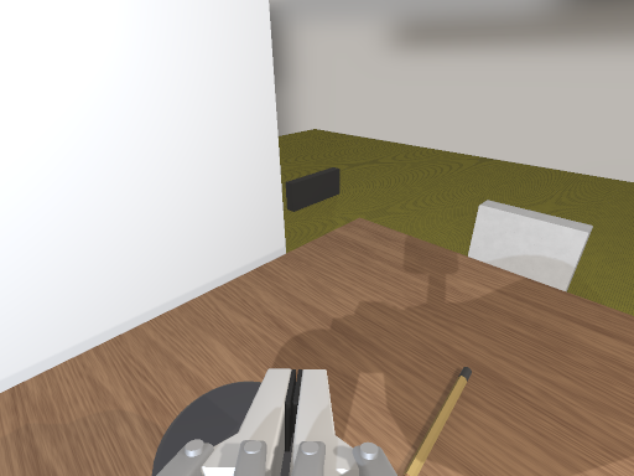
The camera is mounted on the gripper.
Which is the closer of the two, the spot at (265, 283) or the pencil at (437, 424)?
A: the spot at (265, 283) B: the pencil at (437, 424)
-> B: the pencil at (437, 424)
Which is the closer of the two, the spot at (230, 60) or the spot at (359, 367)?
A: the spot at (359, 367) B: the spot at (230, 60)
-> A: the spot at (359, 367)
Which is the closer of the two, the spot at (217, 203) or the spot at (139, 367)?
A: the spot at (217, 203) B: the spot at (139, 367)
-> B: the spot at (139, 367)
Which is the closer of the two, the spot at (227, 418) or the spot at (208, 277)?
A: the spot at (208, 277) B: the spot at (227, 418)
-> B: the spot at (227, 418)
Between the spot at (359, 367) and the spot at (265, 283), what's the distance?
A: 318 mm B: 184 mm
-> B: 184 mm
